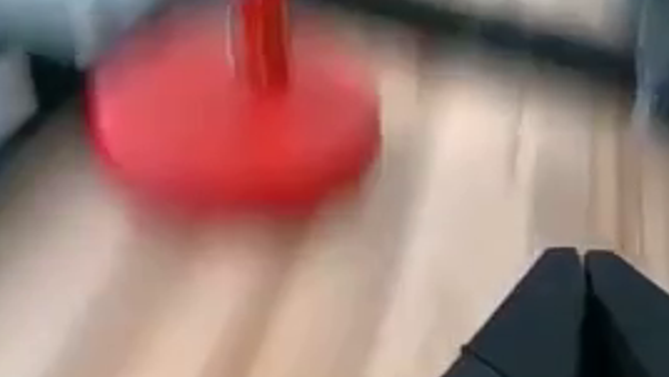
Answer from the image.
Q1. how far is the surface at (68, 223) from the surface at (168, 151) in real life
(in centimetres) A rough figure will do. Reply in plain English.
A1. Somewhere around 5 cm.

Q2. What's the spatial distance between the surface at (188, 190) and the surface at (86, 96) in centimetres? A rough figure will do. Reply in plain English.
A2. They're about 9 cm apart.

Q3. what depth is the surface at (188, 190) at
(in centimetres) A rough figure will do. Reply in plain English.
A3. Its depth is about 39 cm.

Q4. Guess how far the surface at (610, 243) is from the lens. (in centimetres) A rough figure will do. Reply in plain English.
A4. 42 cm from the camera.

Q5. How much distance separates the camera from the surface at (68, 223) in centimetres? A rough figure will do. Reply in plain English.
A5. Estimated at 40 cm.

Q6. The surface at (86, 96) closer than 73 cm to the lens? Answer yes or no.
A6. Yes.

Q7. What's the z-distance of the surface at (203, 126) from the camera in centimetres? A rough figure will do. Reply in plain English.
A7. That's 41 cm.

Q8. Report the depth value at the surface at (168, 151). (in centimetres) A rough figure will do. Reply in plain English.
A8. That's 40 cm.

